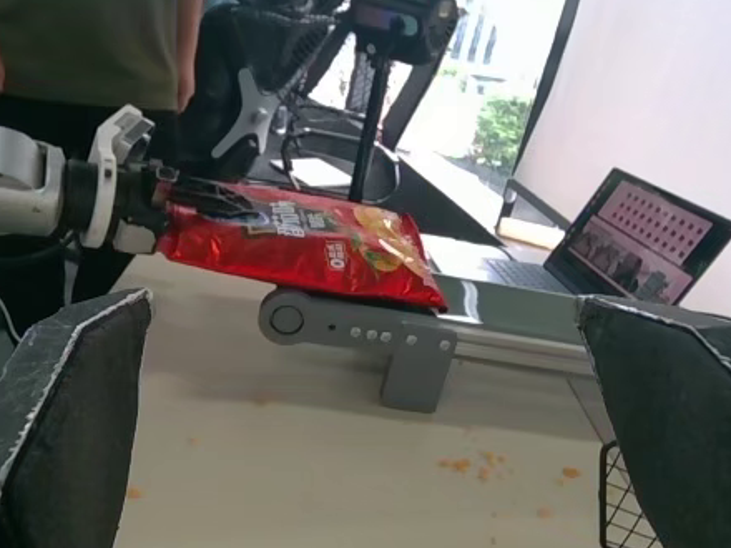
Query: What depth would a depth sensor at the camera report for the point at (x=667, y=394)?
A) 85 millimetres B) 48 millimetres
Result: A) 85 millimetres
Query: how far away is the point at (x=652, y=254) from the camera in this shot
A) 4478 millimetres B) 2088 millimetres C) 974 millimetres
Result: C) 974 millimetres
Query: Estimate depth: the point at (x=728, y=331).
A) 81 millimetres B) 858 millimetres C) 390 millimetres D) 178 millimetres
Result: A) 81 millimetres
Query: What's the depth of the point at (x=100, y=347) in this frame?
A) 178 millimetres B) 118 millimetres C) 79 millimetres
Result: C) 79 millimetres
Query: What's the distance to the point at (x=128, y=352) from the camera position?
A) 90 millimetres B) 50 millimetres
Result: A) 90 millimetres
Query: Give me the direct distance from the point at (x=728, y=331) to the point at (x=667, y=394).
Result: 11 millimetres.
